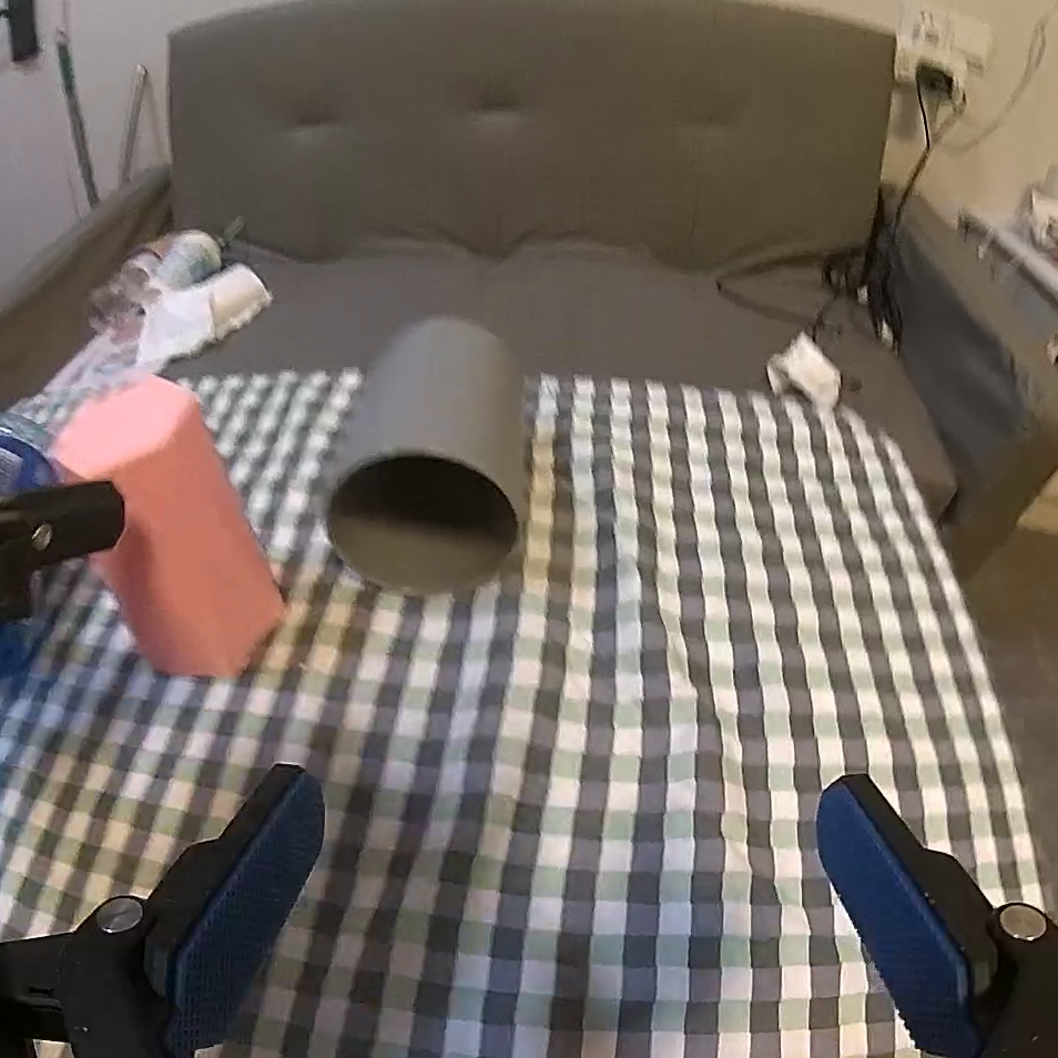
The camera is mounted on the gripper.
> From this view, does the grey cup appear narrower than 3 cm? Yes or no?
No.
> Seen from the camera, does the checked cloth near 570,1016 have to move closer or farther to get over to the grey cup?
Farther.
